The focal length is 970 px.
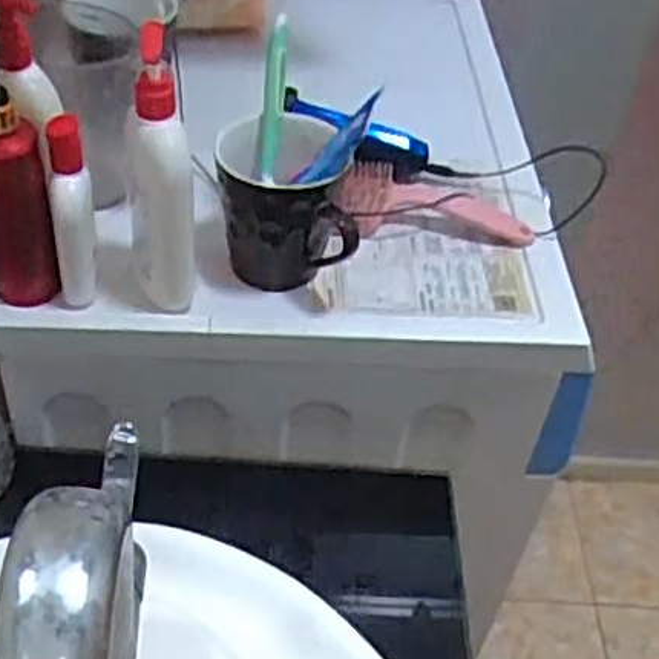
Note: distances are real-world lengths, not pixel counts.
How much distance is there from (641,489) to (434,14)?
2.991ft

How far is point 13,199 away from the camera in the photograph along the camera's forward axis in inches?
26.54

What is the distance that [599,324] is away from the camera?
1.696 m

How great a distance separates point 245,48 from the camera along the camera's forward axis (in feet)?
3.295

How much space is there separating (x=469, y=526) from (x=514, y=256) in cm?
23.9

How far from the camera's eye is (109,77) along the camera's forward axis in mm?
719

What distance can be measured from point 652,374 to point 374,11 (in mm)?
895

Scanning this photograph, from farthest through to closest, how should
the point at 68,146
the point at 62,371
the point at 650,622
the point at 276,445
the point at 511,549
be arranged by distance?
1. the point at 650,622
2. the point at 511,549
3. the point at 276,445
4. the point at 62,371
5. the point at 68,146

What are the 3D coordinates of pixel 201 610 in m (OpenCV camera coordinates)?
(-0.071, 0.157, 0.524)

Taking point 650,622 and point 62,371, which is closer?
point 62,371

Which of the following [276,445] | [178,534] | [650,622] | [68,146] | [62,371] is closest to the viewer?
[178,534]

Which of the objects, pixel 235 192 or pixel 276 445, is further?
pixel 276 445

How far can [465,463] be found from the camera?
2.704 ft

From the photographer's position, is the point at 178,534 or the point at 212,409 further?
the point at 212,409

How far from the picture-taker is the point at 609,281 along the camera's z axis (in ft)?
5.398

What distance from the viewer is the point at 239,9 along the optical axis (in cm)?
104.9

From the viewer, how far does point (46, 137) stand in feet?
2.134

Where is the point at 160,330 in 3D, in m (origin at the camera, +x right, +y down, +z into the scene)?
(-0.126, 0.001, 0.712)

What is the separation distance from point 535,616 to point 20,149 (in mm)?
1159

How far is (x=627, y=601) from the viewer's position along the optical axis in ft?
5.037

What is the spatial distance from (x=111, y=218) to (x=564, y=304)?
365 millimetres

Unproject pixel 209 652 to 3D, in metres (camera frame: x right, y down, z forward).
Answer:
(-0.065, 0.177, 0.511)

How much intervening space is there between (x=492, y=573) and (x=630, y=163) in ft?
2.683
